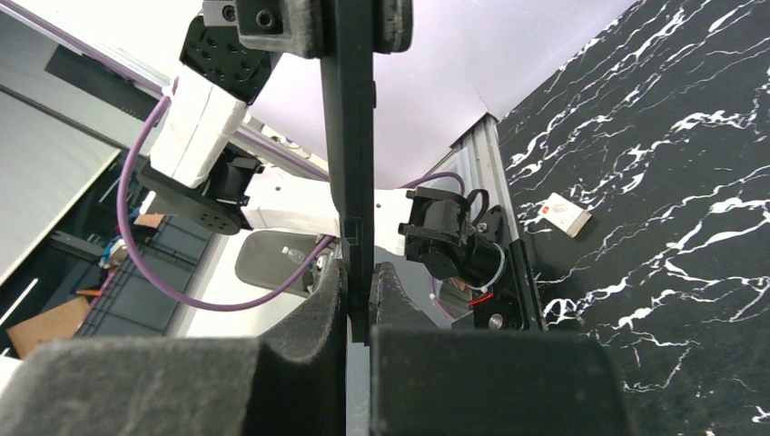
The z-distance from the camera to the long black bar at (354, 133) is 3.7 inches.
